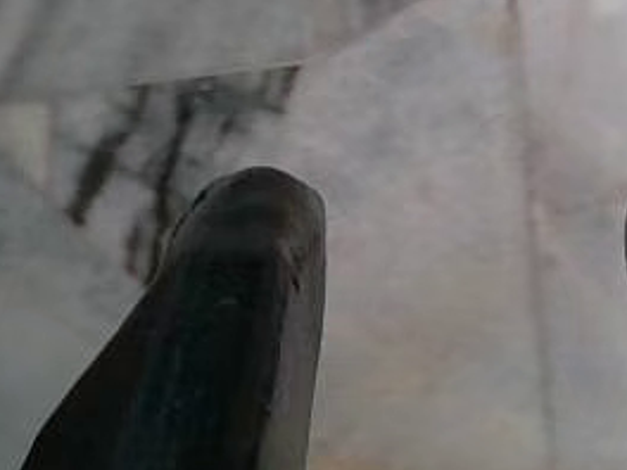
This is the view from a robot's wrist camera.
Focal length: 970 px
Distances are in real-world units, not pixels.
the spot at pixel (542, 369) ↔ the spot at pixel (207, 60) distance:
31.3 cm
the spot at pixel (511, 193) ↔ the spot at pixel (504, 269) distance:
5.2 cm
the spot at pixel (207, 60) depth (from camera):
67.1 cm
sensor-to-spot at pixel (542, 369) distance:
65.3 cm
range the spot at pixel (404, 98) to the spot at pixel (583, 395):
23.4 cm
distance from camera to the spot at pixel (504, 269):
64.5 cm
